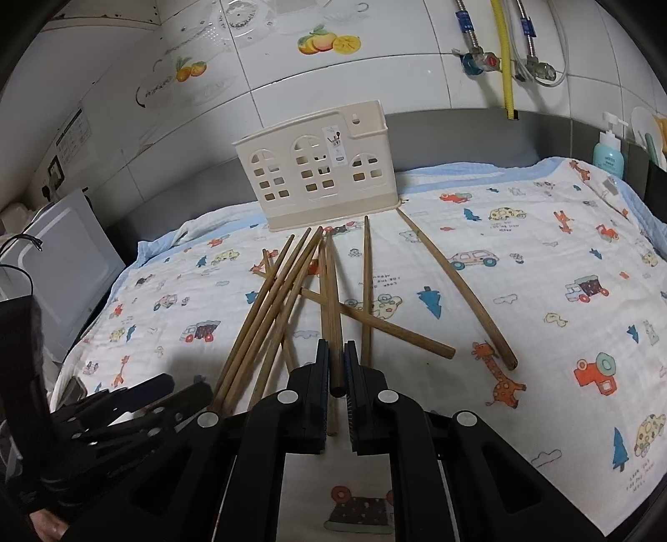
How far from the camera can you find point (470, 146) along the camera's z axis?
36.1 centimetres

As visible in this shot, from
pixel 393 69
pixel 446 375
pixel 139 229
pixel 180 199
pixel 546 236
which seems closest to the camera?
pixel 446 375

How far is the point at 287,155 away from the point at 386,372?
0.264 metres

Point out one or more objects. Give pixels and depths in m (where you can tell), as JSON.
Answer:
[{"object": "blue soap bottle", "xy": [610, 156]}, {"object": "cream utensil holder", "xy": [317, 175], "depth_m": 0.300}, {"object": "white appliance", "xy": [63, 267]}]

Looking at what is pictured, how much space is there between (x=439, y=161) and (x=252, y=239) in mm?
342

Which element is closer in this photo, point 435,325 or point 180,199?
point 435,325

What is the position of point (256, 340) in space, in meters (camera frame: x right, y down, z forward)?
(-0.064, 0.047, 0.204)

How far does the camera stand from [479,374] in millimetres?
138

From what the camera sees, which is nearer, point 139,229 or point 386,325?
point 386,325

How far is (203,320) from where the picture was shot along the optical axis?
25.3 centimetres

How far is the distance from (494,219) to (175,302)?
41.8 cm

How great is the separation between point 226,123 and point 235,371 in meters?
0.417

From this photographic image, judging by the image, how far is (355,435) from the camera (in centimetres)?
6.6

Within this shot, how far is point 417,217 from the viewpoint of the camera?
29.5cm

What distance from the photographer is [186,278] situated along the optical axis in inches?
13.27

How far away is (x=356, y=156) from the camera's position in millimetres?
281

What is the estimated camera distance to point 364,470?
116 mm

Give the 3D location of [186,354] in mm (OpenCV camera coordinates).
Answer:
(-146, 71, 220)
